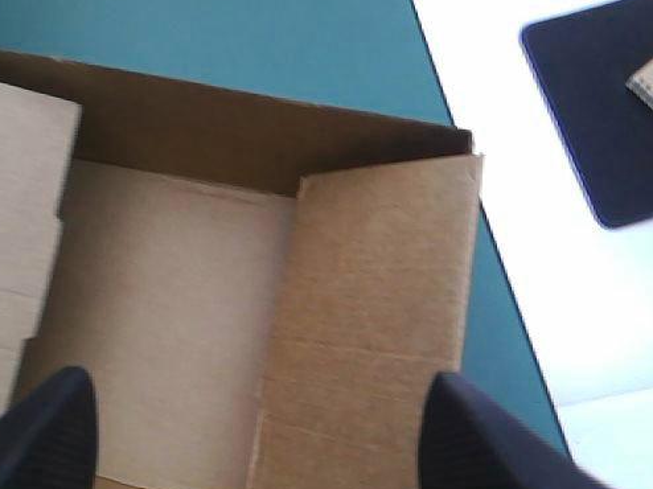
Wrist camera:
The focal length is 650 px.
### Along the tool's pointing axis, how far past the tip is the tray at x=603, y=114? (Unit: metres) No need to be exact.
0.34 metres

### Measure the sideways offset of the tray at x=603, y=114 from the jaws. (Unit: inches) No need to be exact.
9 inches to the right

